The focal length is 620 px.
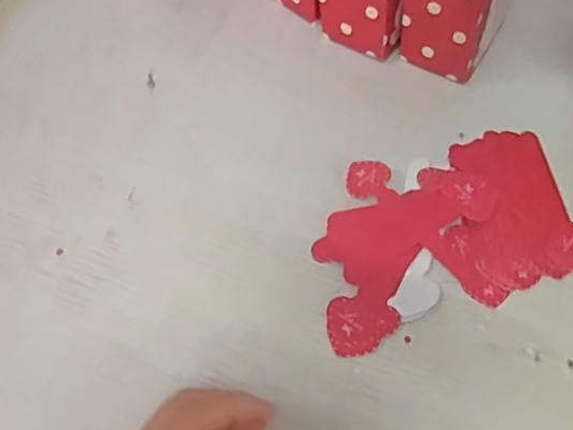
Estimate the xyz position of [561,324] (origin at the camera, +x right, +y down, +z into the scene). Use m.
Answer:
(0.183, 0.073, 0.398)

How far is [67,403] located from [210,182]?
0.176 metres

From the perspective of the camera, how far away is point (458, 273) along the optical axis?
0.417 metres

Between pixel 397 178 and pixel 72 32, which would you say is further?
pixel 72 32

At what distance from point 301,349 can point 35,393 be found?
16.1 cm

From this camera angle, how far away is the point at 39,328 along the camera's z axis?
41.6 centimetres

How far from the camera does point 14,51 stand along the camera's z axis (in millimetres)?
541

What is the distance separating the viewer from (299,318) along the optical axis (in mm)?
407

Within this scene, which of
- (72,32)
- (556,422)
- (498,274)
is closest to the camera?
(556,422)

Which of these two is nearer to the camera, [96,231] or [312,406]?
[312,406]

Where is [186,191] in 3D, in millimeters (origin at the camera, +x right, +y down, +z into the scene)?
(-72, -18, 467)

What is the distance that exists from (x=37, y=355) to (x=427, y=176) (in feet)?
0.948

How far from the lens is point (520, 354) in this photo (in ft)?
1.282

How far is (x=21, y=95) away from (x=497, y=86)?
1.278 ft

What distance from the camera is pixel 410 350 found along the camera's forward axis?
39.4cm

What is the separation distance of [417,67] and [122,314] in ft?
0.994

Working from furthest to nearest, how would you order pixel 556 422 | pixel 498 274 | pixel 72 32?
pixel 72 32 → pixel 498 274 → pixel 556 422

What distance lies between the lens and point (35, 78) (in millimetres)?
522

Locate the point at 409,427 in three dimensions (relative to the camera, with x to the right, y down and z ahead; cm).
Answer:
(7.5, 12.7, 37.0)

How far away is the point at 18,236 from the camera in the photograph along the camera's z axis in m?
0.452

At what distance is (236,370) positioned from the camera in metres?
0.389

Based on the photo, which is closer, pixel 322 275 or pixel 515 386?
pixel 515 386
